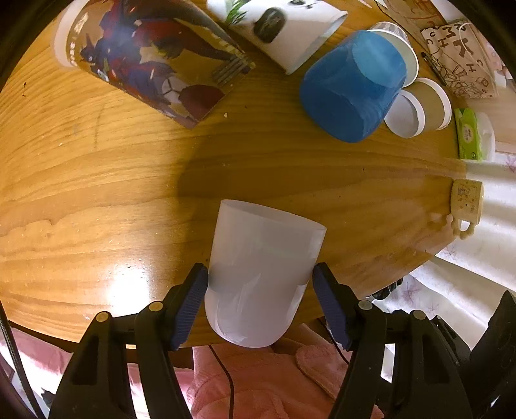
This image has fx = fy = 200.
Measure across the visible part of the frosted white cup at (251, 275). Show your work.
True size: about 5.7 cm
Opposite edges: (208, 264), (305, 290)
Apparent size = sqrt((305 - 208)^2 + (290 - 264)^2) = 100 px
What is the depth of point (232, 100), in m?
0.131
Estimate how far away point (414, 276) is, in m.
0.649
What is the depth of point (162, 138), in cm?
12.3
